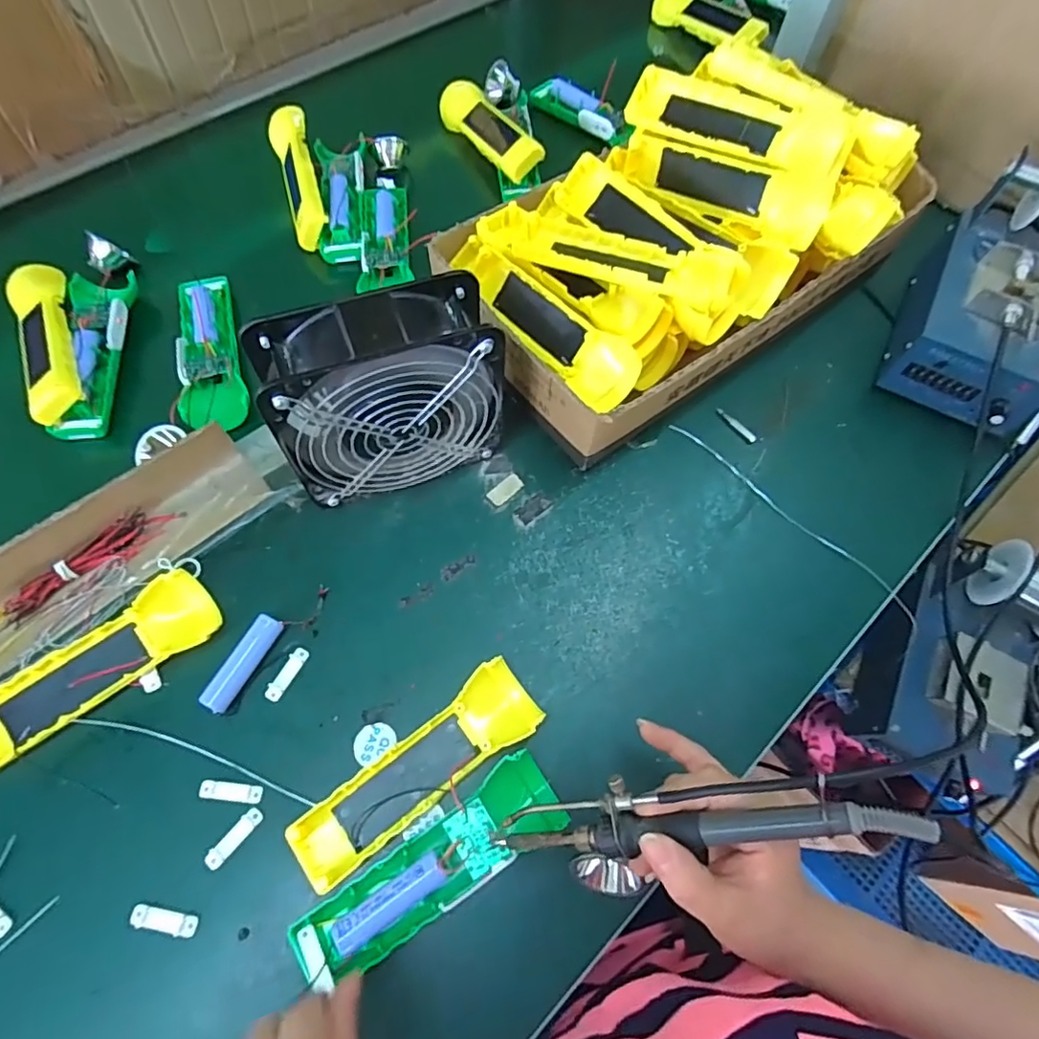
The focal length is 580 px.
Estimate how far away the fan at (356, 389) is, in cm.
40.0
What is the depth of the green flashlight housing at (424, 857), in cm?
33.7
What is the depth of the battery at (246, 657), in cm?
38.5
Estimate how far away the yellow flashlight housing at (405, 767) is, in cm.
36.4
